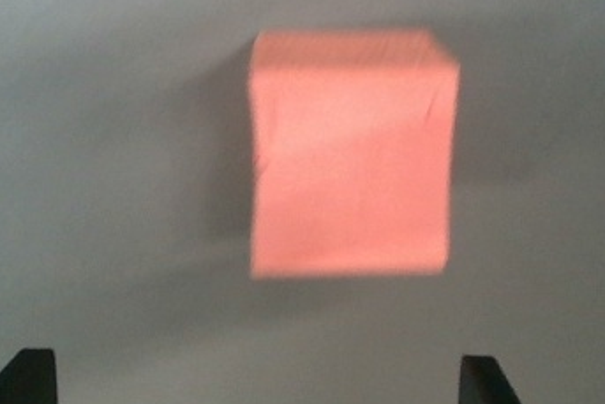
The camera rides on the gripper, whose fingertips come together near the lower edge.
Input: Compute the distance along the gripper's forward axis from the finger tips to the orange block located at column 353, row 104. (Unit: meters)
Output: around 0.032 m
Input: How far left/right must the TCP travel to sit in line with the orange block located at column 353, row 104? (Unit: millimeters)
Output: right: 25 mm
